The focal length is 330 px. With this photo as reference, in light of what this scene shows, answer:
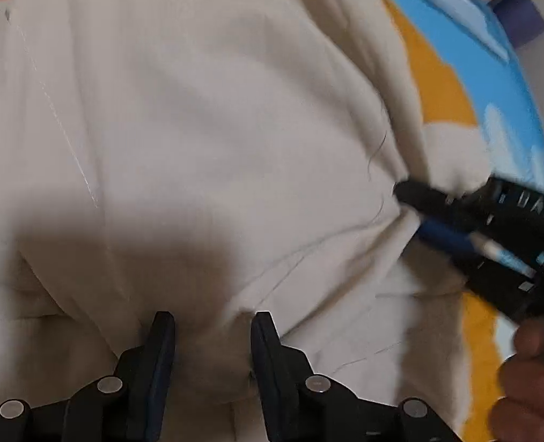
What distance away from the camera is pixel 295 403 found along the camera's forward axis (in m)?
0.073

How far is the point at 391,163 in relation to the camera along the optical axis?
178mm

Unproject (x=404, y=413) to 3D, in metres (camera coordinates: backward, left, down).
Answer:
(-0.068, -0.035, 0.046)

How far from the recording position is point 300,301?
135 millimetres

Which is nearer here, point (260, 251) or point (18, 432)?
point (18, 432)

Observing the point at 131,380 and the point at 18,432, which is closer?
the point at 18,432

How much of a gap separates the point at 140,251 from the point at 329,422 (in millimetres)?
82

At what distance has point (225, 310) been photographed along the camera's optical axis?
0.116 meters

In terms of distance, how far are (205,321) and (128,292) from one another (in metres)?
0.030

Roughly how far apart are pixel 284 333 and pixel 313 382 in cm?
5.2

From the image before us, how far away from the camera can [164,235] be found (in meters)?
0.111

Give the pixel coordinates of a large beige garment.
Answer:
(170, 98)

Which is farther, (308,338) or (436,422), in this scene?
(308,338)

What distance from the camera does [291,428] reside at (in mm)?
67

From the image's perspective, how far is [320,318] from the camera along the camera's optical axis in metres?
0.135

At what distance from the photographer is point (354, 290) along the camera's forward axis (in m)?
0.144

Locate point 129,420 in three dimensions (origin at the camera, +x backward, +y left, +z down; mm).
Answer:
(-61, 31, 46)

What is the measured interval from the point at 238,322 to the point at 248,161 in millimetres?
63
